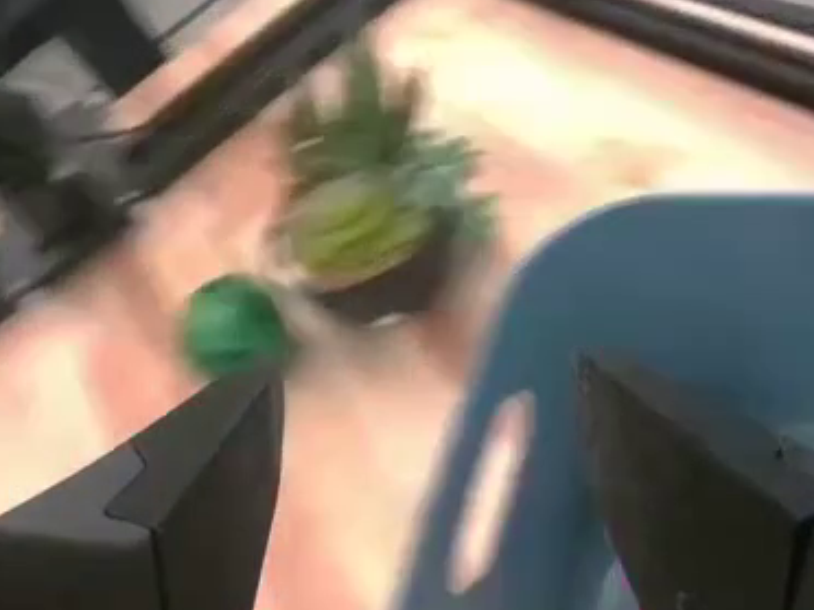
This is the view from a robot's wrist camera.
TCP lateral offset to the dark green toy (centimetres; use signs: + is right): -7.5
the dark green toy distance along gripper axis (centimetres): 23.1
